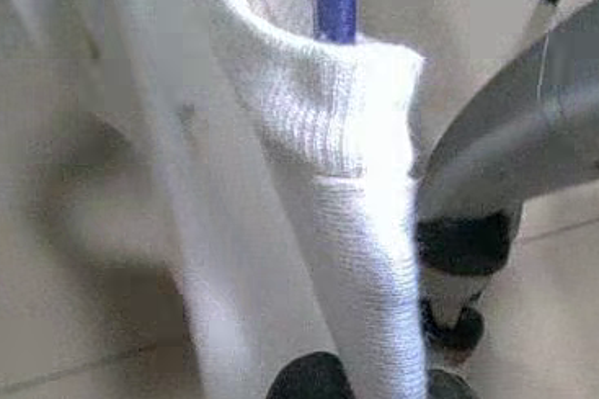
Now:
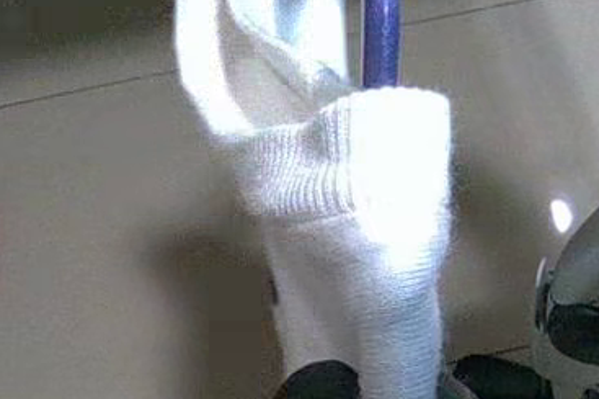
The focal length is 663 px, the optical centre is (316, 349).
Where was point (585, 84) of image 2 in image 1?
[455, 19]
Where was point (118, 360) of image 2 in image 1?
[9, 315]
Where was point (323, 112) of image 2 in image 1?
on the gripper
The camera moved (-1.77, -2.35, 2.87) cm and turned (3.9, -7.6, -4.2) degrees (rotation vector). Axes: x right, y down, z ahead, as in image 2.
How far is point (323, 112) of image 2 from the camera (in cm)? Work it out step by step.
Match in image 1: it moves with the camera, so can't triangulate
Depth by eye: about 6.4 cm
